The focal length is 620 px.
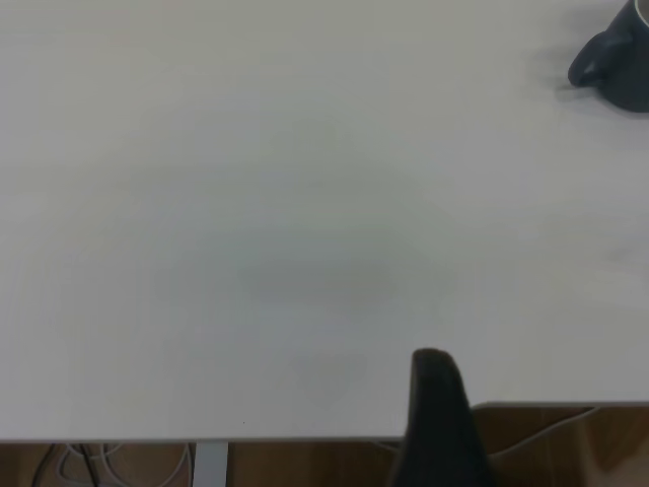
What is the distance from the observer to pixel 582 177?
21.88 inches

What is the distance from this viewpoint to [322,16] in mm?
633

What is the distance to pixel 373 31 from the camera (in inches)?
24.63

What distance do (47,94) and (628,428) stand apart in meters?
1.336

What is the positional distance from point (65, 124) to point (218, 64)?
0.152 meters

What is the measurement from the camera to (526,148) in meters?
0.568

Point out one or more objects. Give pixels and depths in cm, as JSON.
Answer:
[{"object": "grey cup", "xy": [622, 68], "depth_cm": 55.4}]

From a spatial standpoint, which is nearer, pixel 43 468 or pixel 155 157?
pixel 155 157

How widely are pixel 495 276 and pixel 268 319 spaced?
19.0 cm

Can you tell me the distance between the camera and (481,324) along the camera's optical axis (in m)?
0.496

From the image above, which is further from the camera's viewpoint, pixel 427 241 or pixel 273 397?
pixel 427 241

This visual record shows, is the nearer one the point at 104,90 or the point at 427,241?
the point at 427,241

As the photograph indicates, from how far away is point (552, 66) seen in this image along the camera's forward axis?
0.610 metres

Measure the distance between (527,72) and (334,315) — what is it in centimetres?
31.2

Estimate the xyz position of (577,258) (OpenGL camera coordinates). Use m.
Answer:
(0.205, -0.006, -0.522)

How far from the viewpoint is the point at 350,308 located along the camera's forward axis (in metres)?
0.500

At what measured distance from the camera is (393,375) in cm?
11.3

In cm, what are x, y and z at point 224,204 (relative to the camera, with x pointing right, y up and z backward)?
(-9.3, 4.0, -53.9)
